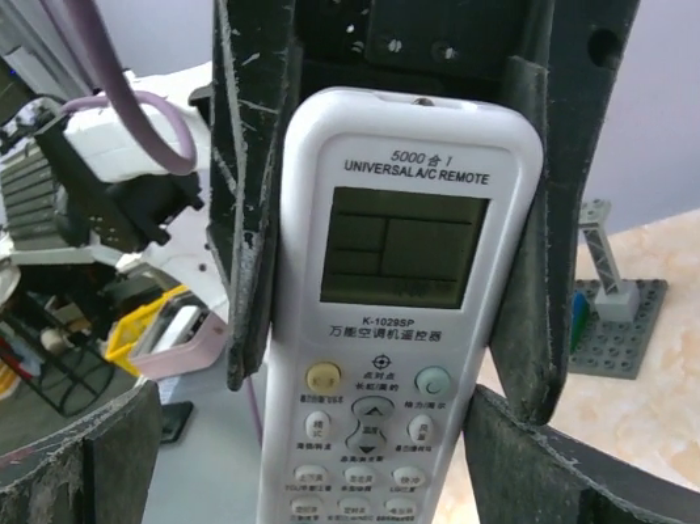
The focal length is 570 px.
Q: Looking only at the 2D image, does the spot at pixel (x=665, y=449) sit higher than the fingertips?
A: no
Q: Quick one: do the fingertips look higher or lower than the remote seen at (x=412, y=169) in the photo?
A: lower
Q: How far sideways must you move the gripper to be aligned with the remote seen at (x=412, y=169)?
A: right 2 centimeters
